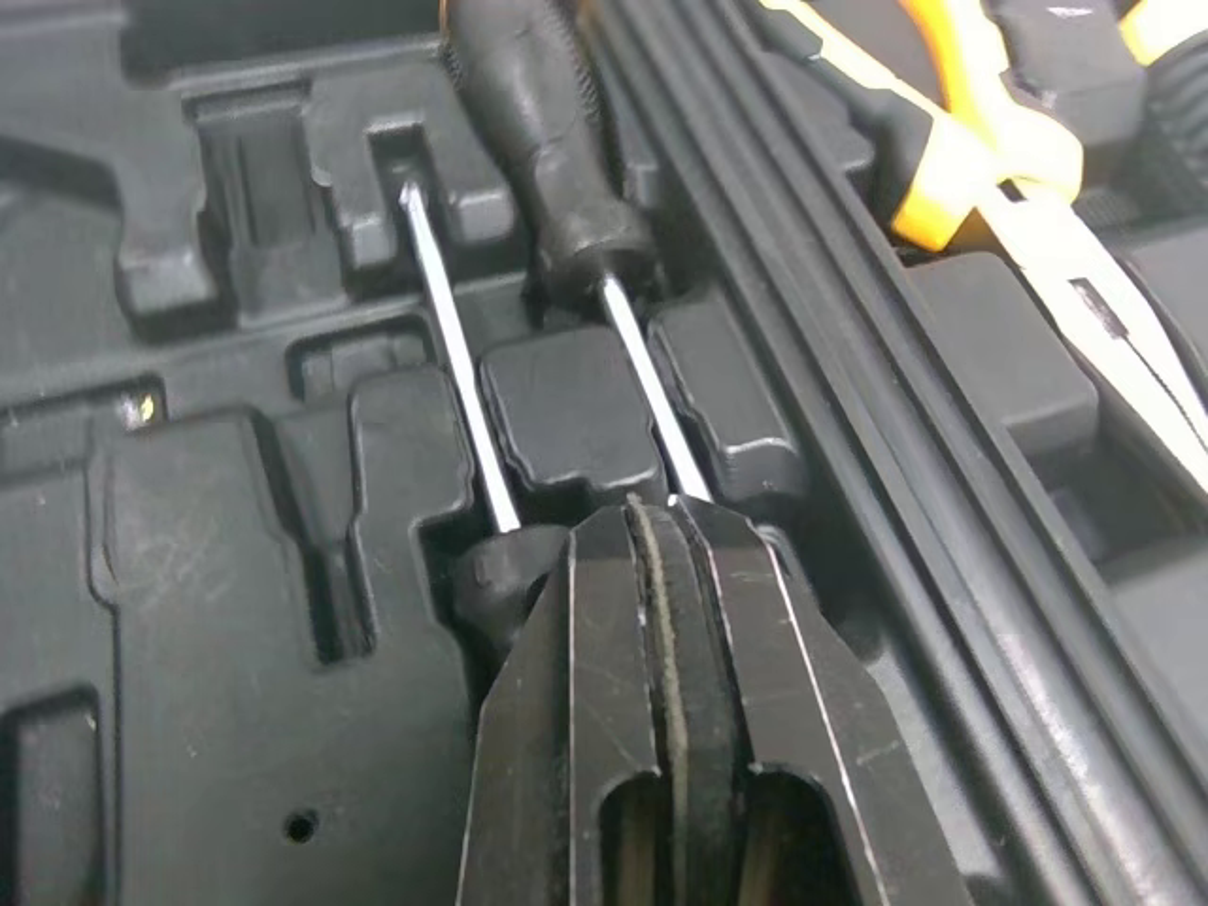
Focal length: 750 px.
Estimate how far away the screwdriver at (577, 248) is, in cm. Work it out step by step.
True size: about 1.9 cm
Opposite edges: (539, 265), (643, 221)
Size in pixels = sqrt((643 - 539)^2 + (265 - 221)^2) = 113 px
Distance from the camera = focal length * true size / size in pixels = 750 * 1.9 / 113 = 12.6 cm
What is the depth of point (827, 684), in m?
0.064
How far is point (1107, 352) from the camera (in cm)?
11.4
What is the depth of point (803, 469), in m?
0.110
